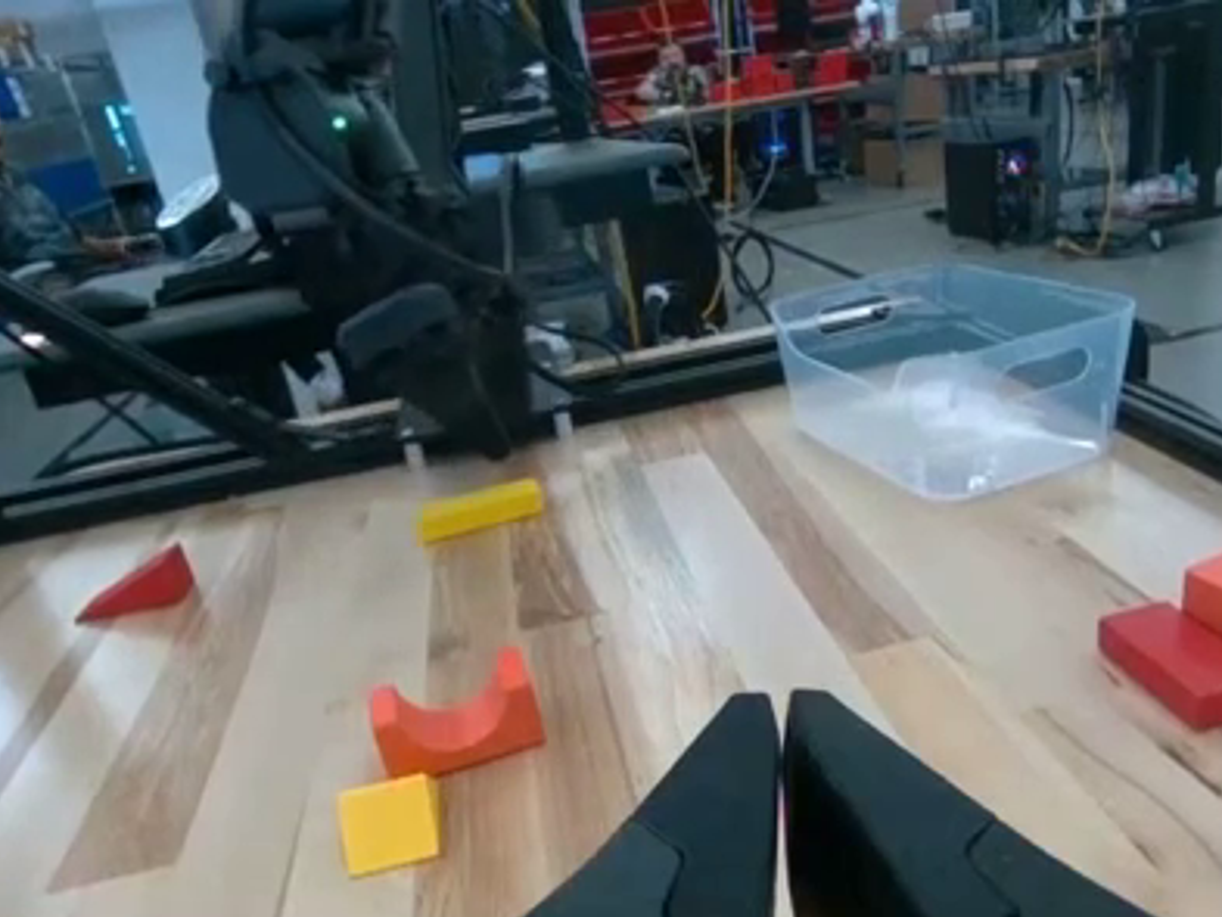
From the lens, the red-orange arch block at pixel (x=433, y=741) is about 15 in away.
